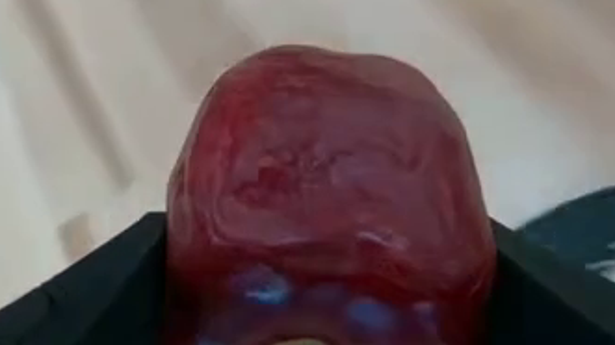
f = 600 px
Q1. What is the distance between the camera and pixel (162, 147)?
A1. About 290 mm.

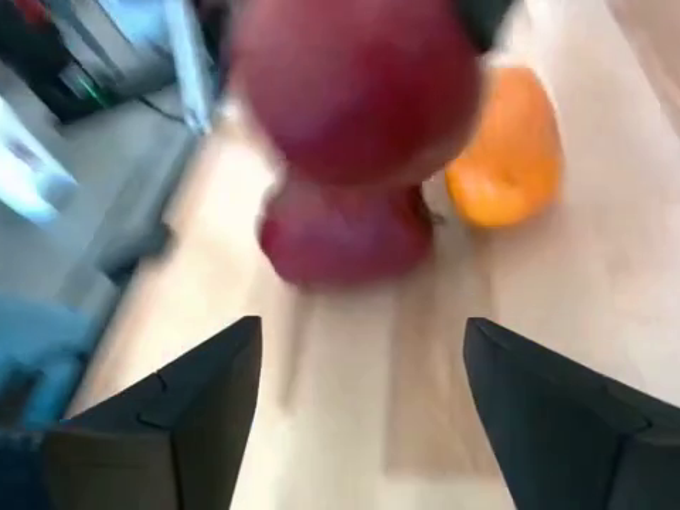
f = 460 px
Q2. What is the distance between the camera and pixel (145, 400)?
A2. About 64 mm.

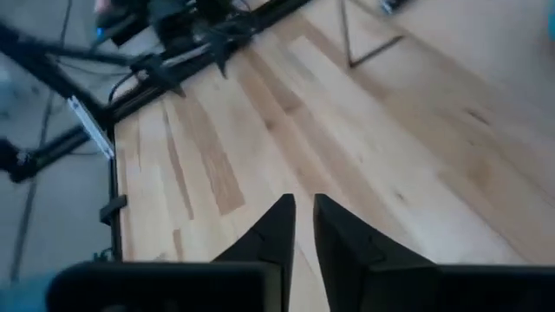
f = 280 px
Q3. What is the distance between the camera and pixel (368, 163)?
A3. About 412 mm.

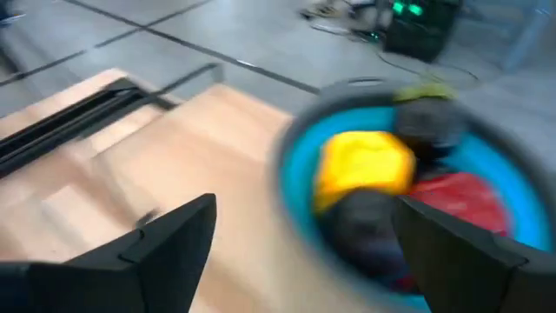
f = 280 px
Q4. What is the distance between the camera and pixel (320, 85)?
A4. About 2085 mm.

